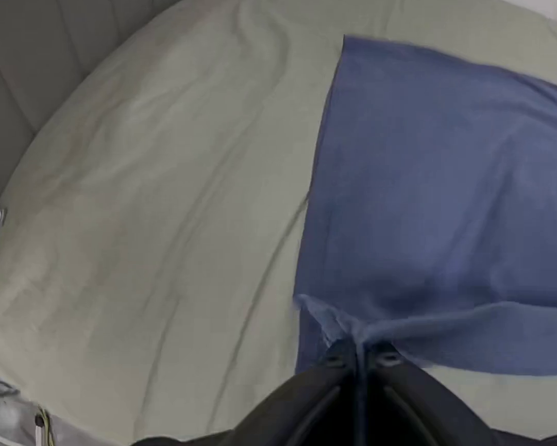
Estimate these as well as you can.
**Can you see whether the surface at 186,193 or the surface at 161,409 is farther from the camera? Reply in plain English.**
The surface at 186,193 lies farther out.

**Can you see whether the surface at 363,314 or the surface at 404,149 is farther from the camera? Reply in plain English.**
The surface at 404,149 lies farther out.

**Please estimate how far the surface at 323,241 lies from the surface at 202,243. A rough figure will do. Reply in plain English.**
Just about 10 centimetres.

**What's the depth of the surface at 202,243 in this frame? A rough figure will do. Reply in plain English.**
I'd estimate 24 centimetres.

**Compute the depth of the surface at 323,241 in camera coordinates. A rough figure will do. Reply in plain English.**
Roughly 22 centimetres.

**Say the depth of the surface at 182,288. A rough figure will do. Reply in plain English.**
About 22 centimetres from the camera.

